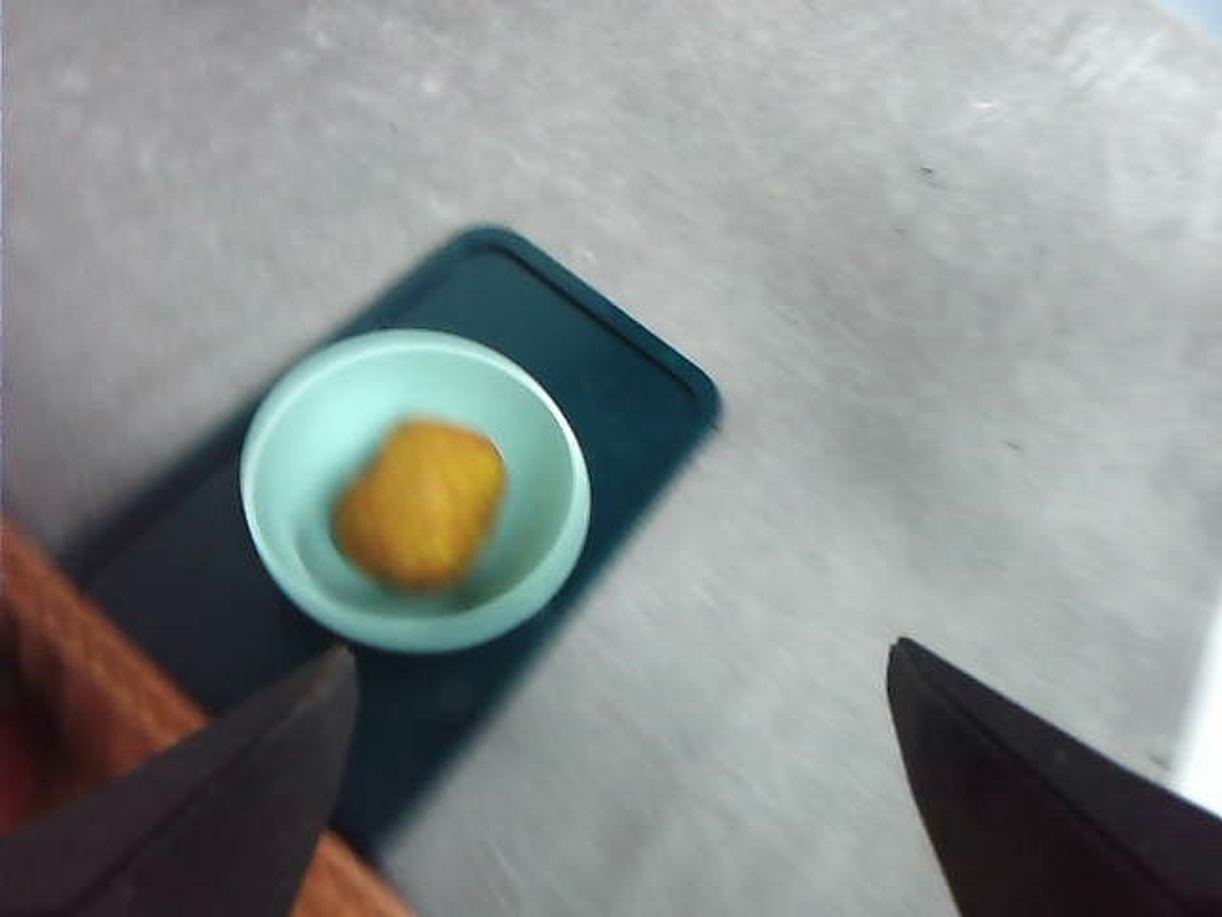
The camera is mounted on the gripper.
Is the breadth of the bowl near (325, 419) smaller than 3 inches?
No

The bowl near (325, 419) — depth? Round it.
It's roughly 35 centimeters from the lens.

